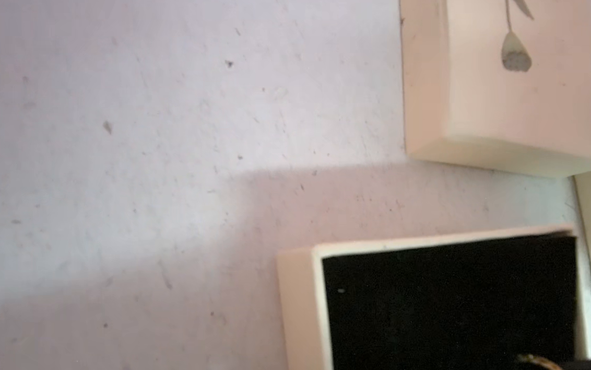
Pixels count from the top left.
[request] what is distance of point (462, 168) to the camera
[reply] I'd estimate 5.2 inches.
[request] what is distance of point (452, 152) to the camera
[reply] I'd estimate 4.7 inches.
[request] what is distance of point (188, 145) to the camera
[reply] I'd estimate 3.9 inches.
[request] what is distance of point (510, 122) to the camera
[reply] I'd estimate 4.6 inches.
[request] what is distance of point (504, 31) to the camera
[reply] I'd estimate 4.8 inches.
[request] what is distance of point (139, 149) to the camera
[reply] I'd estimate 3.7 inches.
[request] Distance of point (417, 56) from the lens?
[reply] Point (417, 56) sits about 4.9 inches away.
